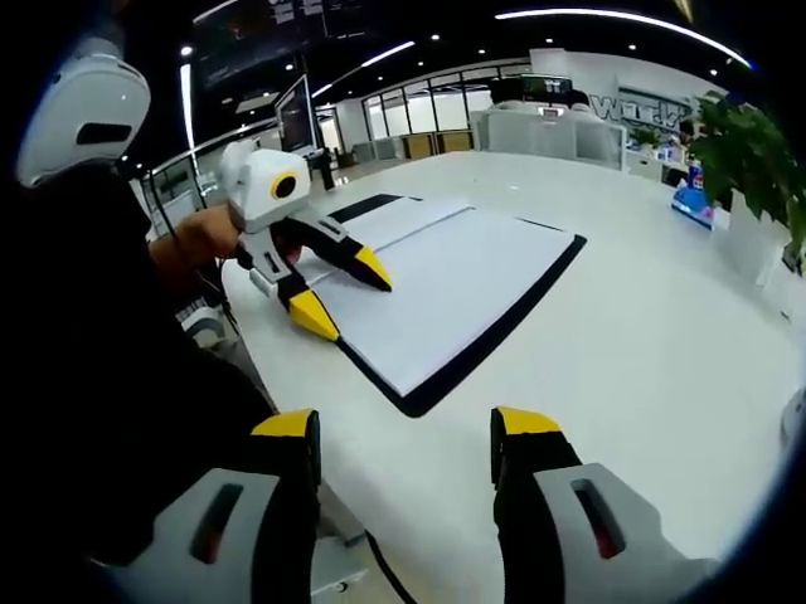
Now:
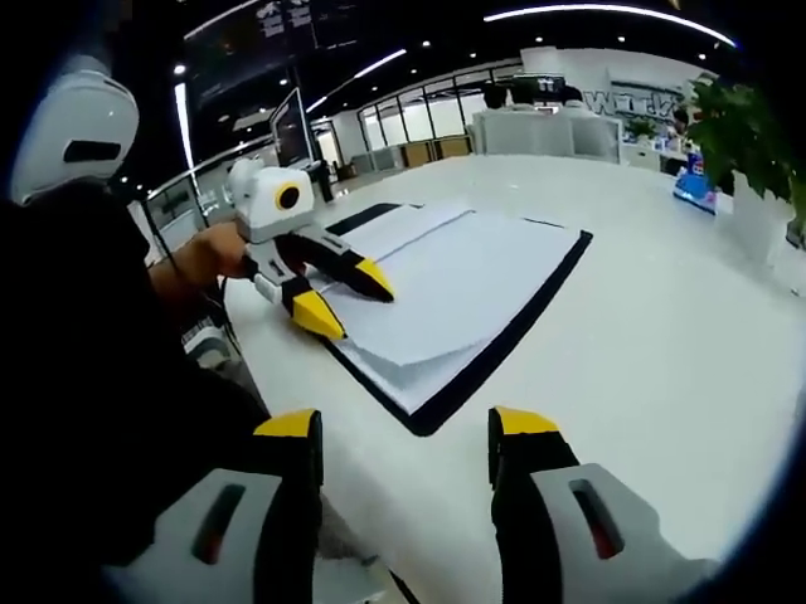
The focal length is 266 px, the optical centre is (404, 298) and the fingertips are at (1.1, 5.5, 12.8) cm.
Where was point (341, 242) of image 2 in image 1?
[340, 228]
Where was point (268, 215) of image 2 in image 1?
[263, 205]
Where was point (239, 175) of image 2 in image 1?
[232, 162]
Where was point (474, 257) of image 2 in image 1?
[470, 253]
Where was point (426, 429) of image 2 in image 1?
[417, 411]
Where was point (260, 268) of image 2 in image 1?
[254, 262]
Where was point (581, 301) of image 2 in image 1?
[570, 302]
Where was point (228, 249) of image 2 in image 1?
[222, 234]
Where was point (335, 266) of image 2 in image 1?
[334, 252]
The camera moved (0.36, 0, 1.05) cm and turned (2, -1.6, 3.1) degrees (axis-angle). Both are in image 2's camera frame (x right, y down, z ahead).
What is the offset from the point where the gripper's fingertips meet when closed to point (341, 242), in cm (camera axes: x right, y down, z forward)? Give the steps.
In image 1: (340, 228)
Lens distortion: small
Without the rotation = (340, 228) rotated by (-2, 1.6, -3.1) degrees = (345, 242)
Parallax in x = 345 - 341 = 4 px, too small to triangulate
Estimated depth ≈ 26.9 cm
Right of the camera ≈ -6.5 cm
Down from the camera ≈ -5.9 cm
From the fingertips = (right, down, depth) - fingertips = (-6.5, -5.9, 26.9) - (1.1, 5.5, 12.8) = (-7.6, -11.4, 14.1) cm
Between the fingers? no
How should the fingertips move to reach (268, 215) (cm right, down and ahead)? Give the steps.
In image 1: (263, 205)
Lens distortion: too large to triangulate
Estimated depth ≈ 21.4 cm
Right of the camera ≈ -12.5 cm
Down from the camera ≈ -7.6 cm
From the fingertips = (right, down, depth) - fingertips = (-12.5, -7.6, 21.4) - (1.1, 5.5, 12.8) = (-13.6, -13.1, 8.6) cm
Between the fingers? no
